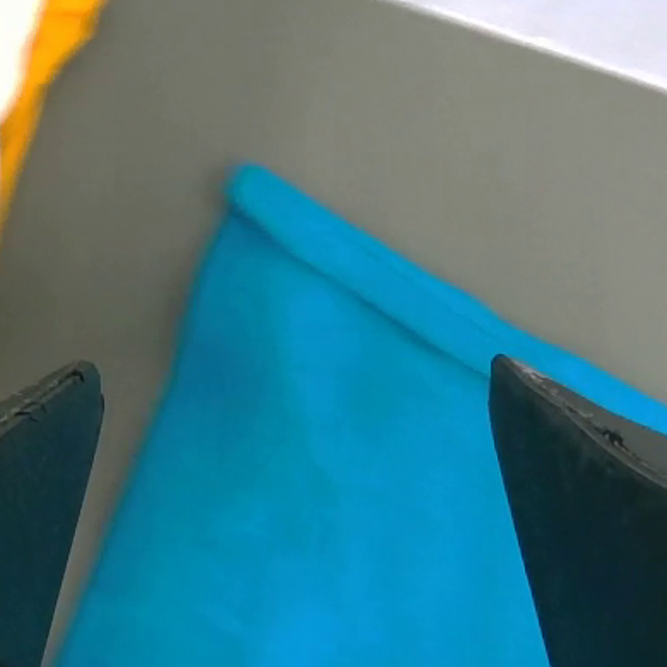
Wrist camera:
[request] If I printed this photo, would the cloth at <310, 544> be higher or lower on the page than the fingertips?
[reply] In the photo, the cloth at <310, 544> appears lower than the fingertips.
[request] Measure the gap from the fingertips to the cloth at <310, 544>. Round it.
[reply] I'd put it at 0.10 meters.
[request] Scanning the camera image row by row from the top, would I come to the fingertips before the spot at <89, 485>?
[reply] Yes.
